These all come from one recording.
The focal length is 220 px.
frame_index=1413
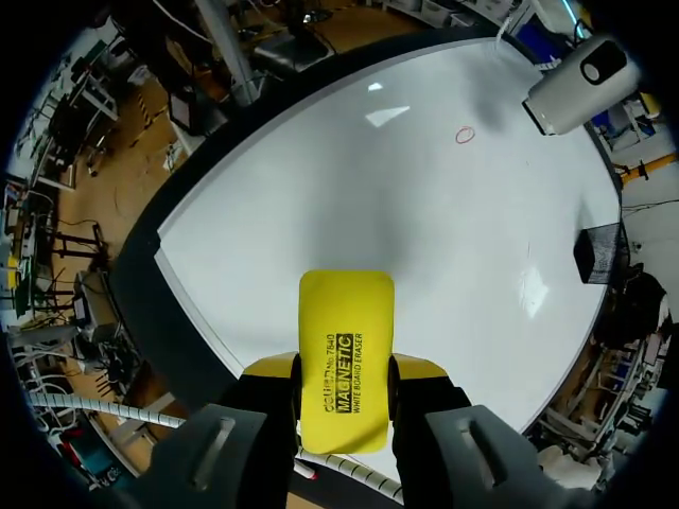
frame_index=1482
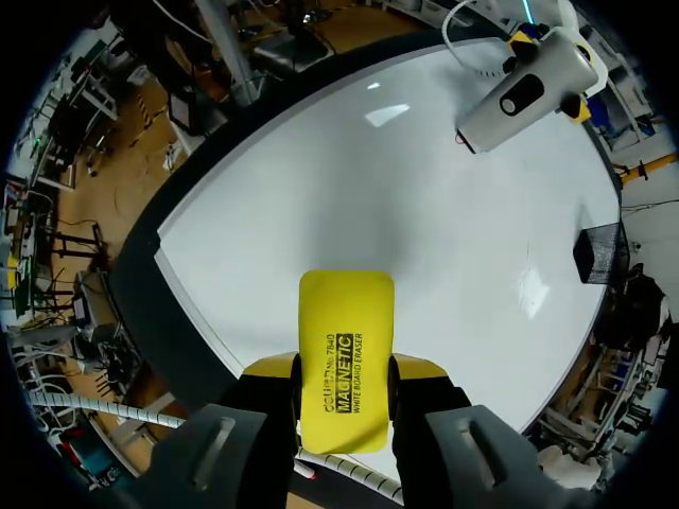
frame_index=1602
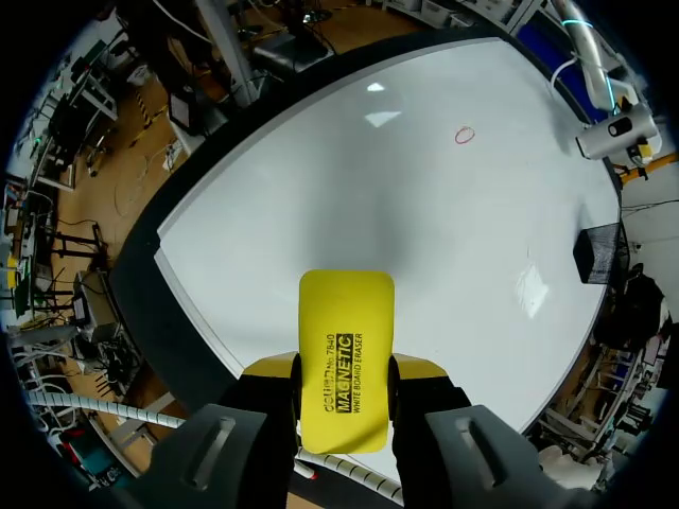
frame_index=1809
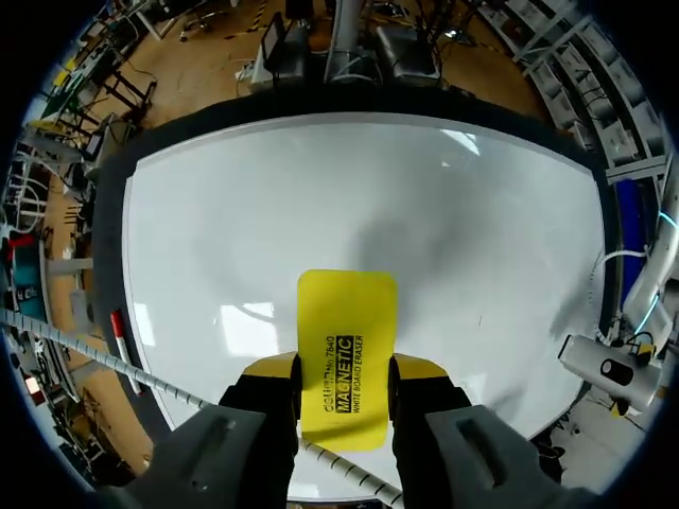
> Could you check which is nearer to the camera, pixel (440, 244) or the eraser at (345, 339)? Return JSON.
{"result": "eraser at (345, 339)"}
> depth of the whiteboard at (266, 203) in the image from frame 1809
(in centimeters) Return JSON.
{"result_cm": 20.3}
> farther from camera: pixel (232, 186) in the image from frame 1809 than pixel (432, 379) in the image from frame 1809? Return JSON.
{"result": true}
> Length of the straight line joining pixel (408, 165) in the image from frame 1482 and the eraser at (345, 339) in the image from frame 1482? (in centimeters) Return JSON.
{"result_cm": 18.7}
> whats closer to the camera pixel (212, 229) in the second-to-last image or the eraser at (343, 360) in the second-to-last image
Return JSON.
{"result": "eraser at (343, 360) in the second-to-last image"}
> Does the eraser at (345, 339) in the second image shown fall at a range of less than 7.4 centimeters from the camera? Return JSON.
{"result": false}
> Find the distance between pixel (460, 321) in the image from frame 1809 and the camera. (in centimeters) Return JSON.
{"result_cm": 21.4}
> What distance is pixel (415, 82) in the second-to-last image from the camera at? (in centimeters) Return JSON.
{"result_cm": 21.8}
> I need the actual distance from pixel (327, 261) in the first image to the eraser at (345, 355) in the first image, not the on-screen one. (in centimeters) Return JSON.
{"result_cm": 11.8}
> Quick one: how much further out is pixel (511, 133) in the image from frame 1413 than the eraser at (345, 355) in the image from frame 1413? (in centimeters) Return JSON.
{"result_cm": 12.5}
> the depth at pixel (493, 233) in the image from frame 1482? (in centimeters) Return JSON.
{"result_cm": 21.0}
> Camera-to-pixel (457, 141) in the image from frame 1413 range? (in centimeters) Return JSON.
{"result_cm": 21.4}
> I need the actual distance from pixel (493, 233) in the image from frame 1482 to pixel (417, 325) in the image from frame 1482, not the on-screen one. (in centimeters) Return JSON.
{"result_cm": 13.4}
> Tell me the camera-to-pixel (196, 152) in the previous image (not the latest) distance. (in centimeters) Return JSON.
{"result_cm": 21.0}
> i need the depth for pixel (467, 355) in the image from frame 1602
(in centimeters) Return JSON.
{"result_cm": 20.2}
